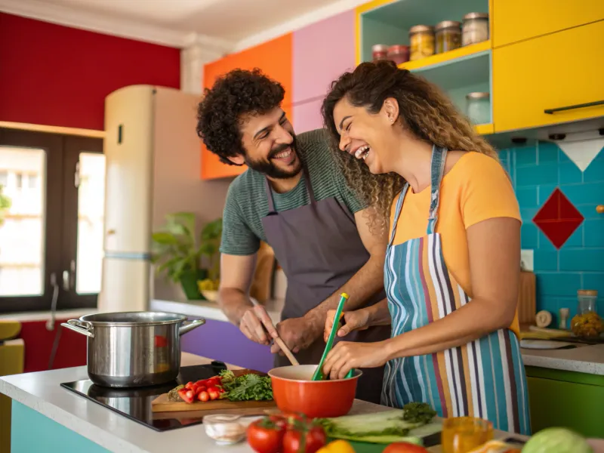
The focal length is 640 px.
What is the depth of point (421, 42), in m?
2.81
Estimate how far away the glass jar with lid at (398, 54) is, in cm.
287.1
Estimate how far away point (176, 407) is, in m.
1.26
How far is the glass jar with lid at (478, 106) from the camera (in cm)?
259.2
